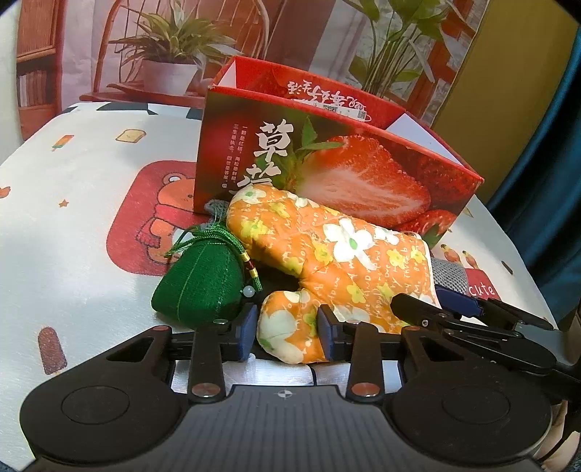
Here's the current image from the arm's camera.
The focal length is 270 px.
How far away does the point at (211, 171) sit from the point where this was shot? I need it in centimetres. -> Depth: 22.5 centimetres.
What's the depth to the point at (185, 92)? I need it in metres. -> That's 0.546 metres.
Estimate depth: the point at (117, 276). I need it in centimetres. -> 18.6 centimetres.
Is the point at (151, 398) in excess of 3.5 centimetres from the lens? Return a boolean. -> True
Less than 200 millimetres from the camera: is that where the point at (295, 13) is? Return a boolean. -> False
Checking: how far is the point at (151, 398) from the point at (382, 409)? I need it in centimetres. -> Around 5.6 centimetres, point to point.
